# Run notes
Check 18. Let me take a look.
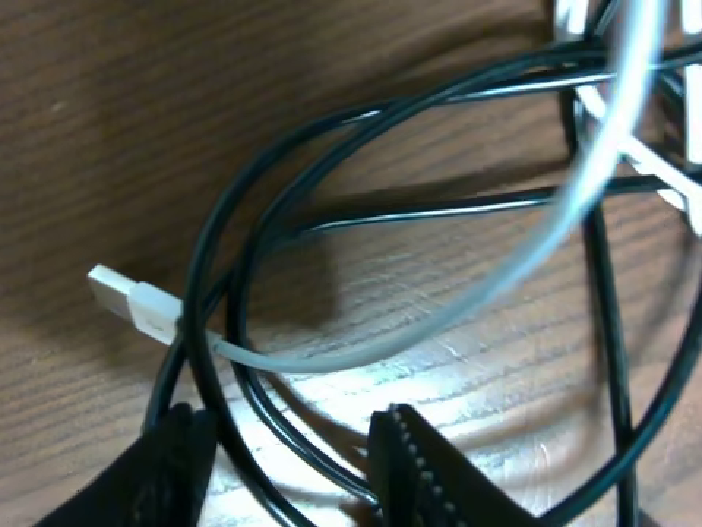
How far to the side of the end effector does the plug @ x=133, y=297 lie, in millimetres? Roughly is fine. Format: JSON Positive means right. {"right_mm": -38}
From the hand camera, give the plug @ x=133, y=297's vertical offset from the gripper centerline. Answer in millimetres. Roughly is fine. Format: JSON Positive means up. {"up_mm": 14}
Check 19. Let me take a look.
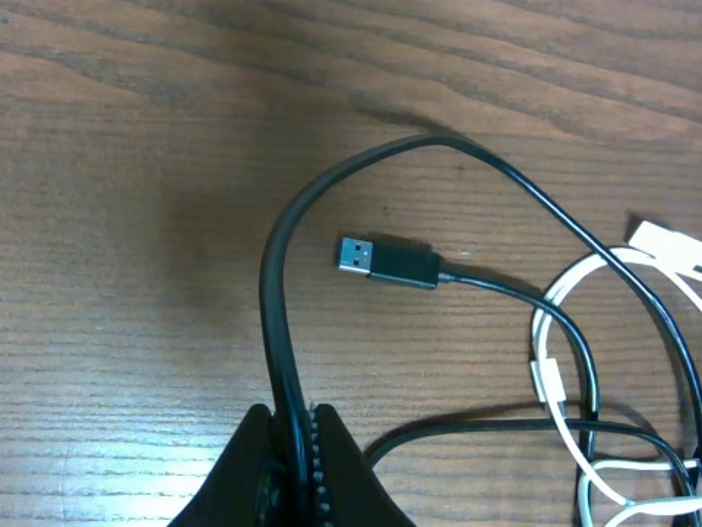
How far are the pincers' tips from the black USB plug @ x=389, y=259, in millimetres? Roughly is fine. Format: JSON {"answer_mm": 104}
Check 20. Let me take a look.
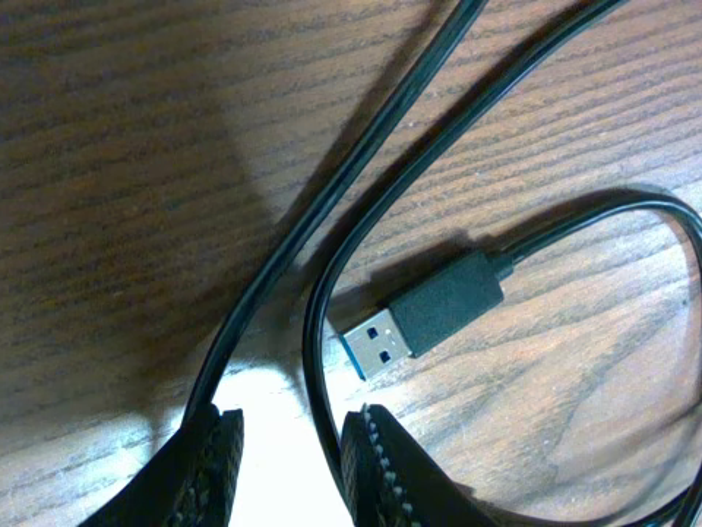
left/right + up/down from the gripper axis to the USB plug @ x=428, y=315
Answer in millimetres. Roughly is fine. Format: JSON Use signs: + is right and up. {"right_mm": 32, "up_mm": 13}
